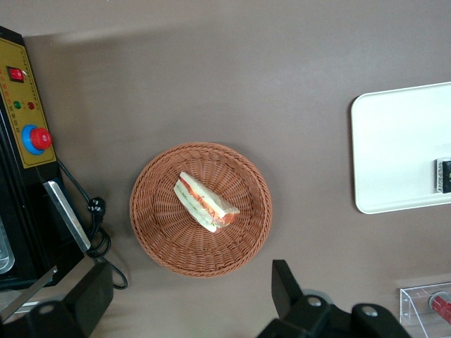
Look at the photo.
Which direction and how far sideways to align the fingertips with the sandwich at (204,204) (centimetres)? Roughly is fine. Just the number. Positive means left.

3

how much further forward from the fingertips to the sandwich at (204,204)
(Unit: centimetres) Roughly is fine. Just the number.

34

